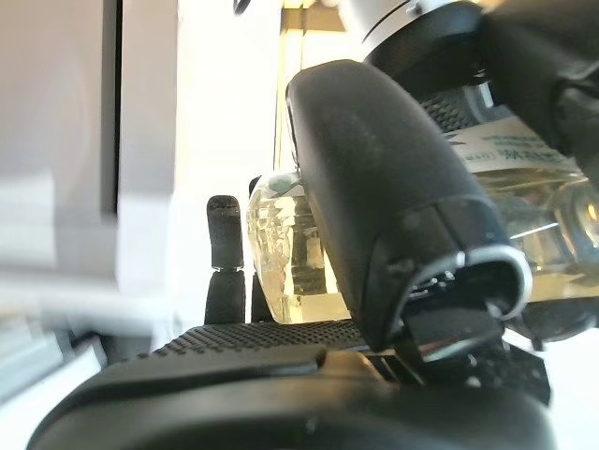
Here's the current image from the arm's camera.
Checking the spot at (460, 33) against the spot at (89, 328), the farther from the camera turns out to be the spot at (89, 328).
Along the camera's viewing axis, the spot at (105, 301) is 9.9 inches out.
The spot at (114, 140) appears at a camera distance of 9.2 inches.
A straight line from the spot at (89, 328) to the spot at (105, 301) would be 3.6 inches long.
